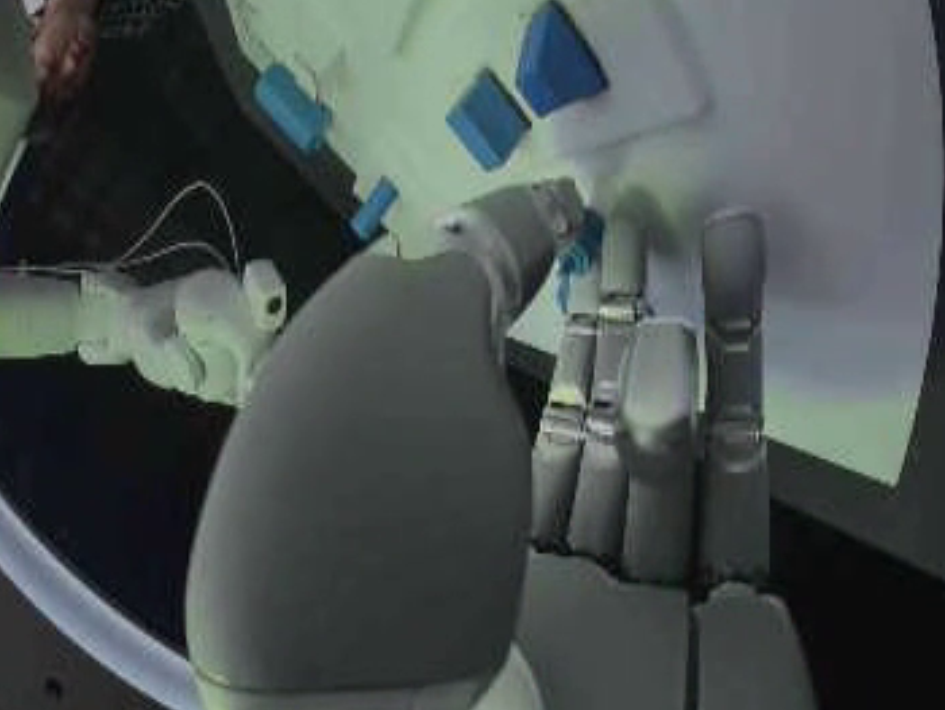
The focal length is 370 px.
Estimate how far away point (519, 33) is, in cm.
8.9
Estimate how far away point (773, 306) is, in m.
0.103
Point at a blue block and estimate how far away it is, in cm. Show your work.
Pixel: (554, 68)
Edges: (531, 20), (571, 100)
Size in pixels = √((571 − 531)² + (100 − 20)²) = 89 px
Real size ≈ 1.9 cm
Distance from the camera = focal length × real size ÷ size in pixels = 370 × 1.9 ÷ 89 = 7.9 cm
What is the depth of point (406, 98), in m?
0.161
